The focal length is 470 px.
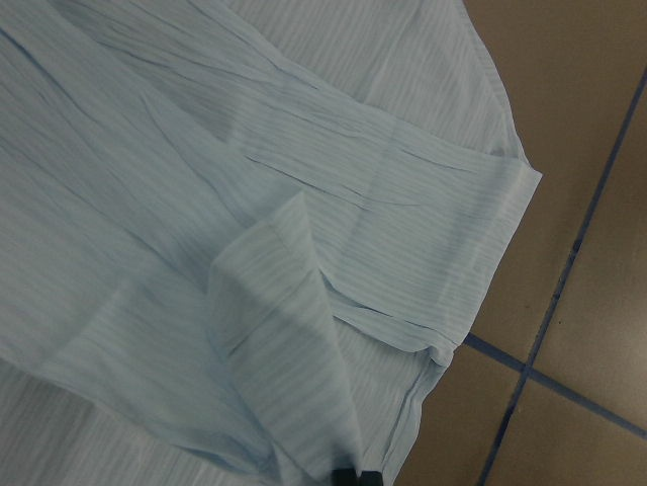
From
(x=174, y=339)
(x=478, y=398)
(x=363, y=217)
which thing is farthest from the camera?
(x=478, y=398)

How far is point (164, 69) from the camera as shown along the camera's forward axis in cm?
25.0

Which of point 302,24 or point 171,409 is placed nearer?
point 171,409

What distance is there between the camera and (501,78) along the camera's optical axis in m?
0.382

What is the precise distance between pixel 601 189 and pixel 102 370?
470 millimetres

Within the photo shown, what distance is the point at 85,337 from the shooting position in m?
0.245

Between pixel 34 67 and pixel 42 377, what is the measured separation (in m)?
0.152

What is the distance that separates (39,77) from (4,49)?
18 mm

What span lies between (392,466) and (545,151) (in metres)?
0.299

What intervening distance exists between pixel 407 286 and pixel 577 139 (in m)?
0.240

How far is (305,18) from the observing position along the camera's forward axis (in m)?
0.289

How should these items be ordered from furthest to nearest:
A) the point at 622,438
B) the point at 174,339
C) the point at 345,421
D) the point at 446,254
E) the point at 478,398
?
1. the point at 622,438
2. the point at 478,398
3. the point at 446,254
4. the point at 174,339
5. the point at 345,421

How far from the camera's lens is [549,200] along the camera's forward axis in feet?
1.415

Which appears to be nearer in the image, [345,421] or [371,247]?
[345,421]

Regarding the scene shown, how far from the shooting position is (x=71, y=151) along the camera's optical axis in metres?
0.232

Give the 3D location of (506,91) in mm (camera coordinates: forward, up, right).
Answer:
(386, 127, 150)

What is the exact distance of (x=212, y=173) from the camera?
0.880ft

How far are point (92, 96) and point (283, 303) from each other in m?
0.140

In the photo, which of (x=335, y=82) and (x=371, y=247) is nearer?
(x=335, y=82)

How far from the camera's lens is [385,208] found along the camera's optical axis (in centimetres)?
33.4

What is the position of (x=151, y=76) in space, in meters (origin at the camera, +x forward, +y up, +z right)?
(0.247, 0.089, -0.091)

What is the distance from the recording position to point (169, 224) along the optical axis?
0.849 feet

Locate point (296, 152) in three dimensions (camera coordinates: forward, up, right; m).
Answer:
(0.294, 0.058, -0.017)
